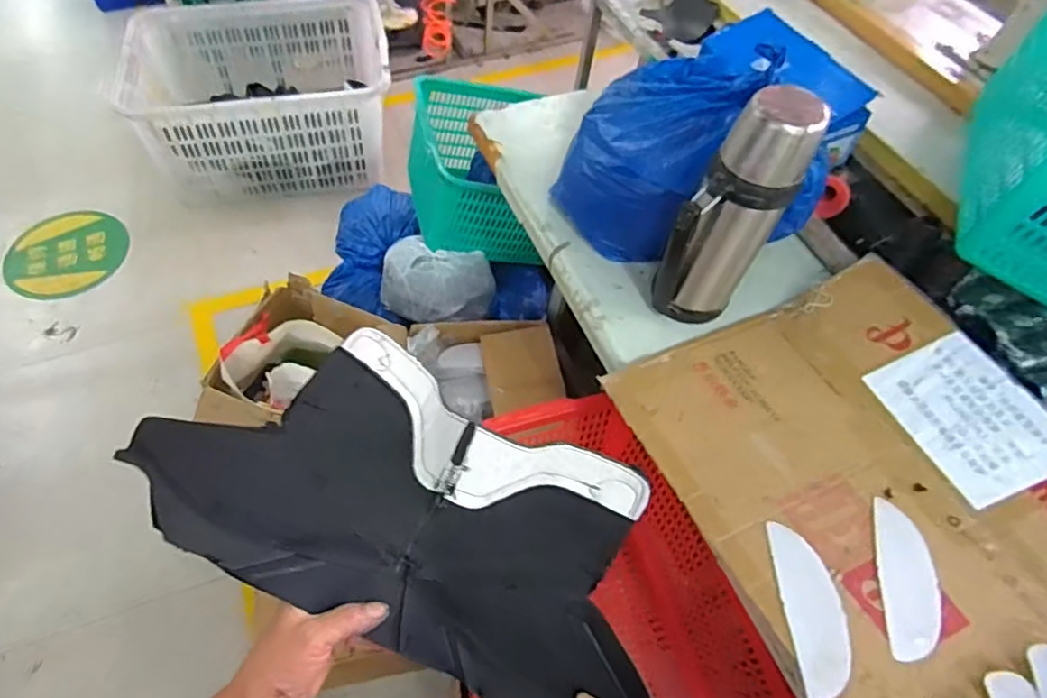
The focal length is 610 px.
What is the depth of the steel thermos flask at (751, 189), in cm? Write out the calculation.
Opposite edges: (808, 90), (667, 317)
Actual size ≈ 35.0 cm
Apparent size = √((808 - 667)² + (317 - 90)²) = 267 px
Distance from the camera = focal length · actual size / apparent size = 610 · 35.0 / 267 = 80.0 cm
